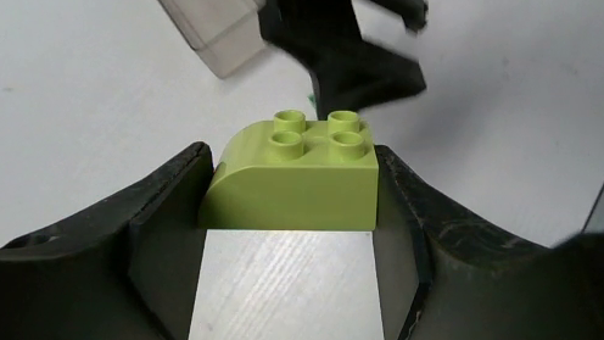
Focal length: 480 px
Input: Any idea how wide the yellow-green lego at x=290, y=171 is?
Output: 4.2 cm.
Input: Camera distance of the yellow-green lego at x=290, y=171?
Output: 11.9 cm.
